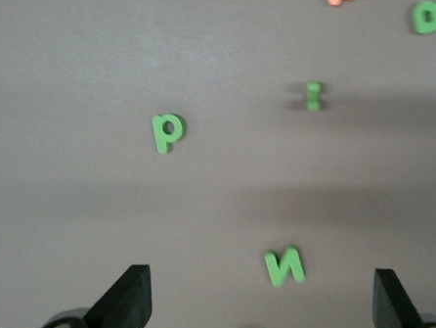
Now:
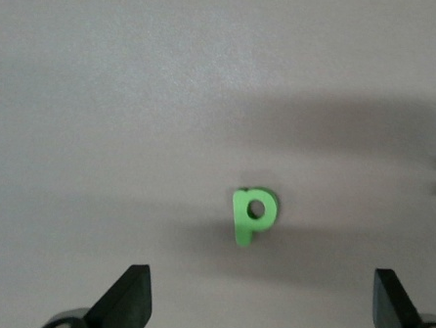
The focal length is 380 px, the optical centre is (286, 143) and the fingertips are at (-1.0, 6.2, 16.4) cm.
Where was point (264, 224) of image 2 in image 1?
[175, 136]
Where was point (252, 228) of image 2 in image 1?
[168, 140]
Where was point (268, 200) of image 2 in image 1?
[175, 120]
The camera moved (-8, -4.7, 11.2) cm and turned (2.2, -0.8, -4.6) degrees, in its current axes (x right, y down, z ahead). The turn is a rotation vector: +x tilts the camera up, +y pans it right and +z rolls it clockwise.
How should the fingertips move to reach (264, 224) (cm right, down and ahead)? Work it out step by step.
In image 1: (175, 136)
Lens distortion: small
Corrected for the turn = (175, 136) rotated by (-2.2, 0.8, 4.6) degrees = (181, 142)
Shift in x = 181 - 264 = -83 px
Pixels from centre = 181 - 286 = -105 px
Depth = (focal length · move right - pixels from centre · move ahead) / shift = (380 · (-8) - (-105) · 11.2) / (-83) = (-3040 - (-1176)) / (-83) = -1864 / (-83) = 22.5 cm
Right of the camera = (x - centre x) · depth / focal length = (264 - 286) · 22.5 / 380 = -1.3 cm
Down from the camera = (y - centre y) · depth / focal length = (224 - 143) · 22.5 / 380 = 4.8 cm
From the fingertips = (right, down, depth) - fingertips = (-1.3, 4.8, 22.5) - (-1.0, 6.2, 16.4) = (-0.3, -1.4, 6.1) cm
Between the fingers? no
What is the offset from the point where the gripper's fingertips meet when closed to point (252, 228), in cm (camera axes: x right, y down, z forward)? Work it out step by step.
In image 1: (168, 140)
Lens distortion: small
Corrected for the turn = (168, 140) rotated by (-2.2, 0.8, 4.6) degrees = (174, 145)
Shift in y = 145 - 228 = -83 px
Pixels from centre = 145 - 143 = 2 px
Depth = (focal length · move down - pixels from centre · move ahead) / shift = (380 · (-4.7) - 2 · 11.2) / (-83) = (-1786 - 22.4) / (-83) = -1808.4 / (-83) = 21.8 cm
Right of the camera = (x - centre x) · depth / focal length = (252 - 286) · 21.8 / 380 = -2.0 cm
Down from the camera = (y - centre y) · depth / focal length = (228 - 143) · 21.8 / 380 = 4.9 cm
From the fingertips = (right, down, depth) - fingertips = (-2.0, 4.9, 21.8) - (-1.0, 6.2, 16.4) = (-1.0, -1.3, 5.4) cm
Between the fingers? no
